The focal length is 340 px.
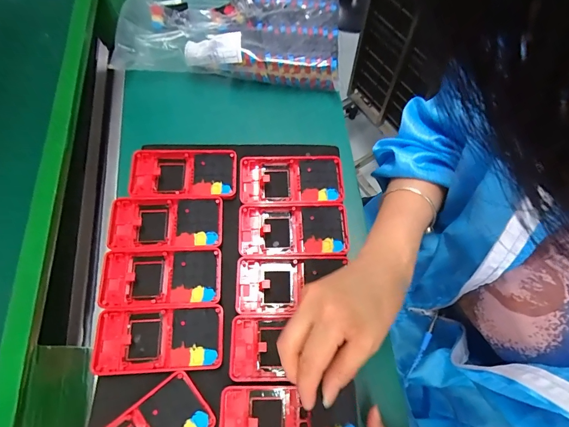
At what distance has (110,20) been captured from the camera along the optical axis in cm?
49.0

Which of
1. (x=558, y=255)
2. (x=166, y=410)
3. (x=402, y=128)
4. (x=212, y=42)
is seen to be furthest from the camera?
(x=212, y=42)

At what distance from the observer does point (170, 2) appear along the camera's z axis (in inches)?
21.59

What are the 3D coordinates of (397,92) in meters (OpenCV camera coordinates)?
(0.357, -0.380, 1.072)

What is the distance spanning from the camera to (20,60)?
0.53 metres

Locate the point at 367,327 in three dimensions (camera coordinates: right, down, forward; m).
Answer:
(0.066, 0.091, 0.261)

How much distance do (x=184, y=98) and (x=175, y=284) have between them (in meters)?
0.33

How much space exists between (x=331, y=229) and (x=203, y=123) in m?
0.34

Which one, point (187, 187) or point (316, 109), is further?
point (316, 109)

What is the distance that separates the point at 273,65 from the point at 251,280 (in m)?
0.28

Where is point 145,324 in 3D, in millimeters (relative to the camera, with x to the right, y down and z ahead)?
(-145, 116, 346)

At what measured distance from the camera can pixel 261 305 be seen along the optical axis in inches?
13.87

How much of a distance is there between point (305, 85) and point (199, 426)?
0.43m

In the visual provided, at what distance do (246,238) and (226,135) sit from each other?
28.7 centimetres

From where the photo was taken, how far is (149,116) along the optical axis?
0.57 m

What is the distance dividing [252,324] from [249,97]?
330 mm

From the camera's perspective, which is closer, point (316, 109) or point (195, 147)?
point (195, 147)

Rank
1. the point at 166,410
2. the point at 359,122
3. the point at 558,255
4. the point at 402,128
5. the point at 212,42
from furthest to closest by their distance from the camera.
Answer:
the point at 359,122
the point at 212,42
the point at 402,128
the point at 166,410
the point at 558,255

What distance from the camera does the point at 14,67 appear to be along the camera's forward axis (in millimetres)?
538

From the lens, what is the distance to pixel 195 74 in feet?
1.62

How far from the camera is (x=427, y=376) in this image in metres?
0.35

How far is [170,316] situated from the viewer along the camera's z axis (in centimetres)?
34.4

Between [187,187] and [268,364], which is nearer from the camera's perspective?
[268,364]
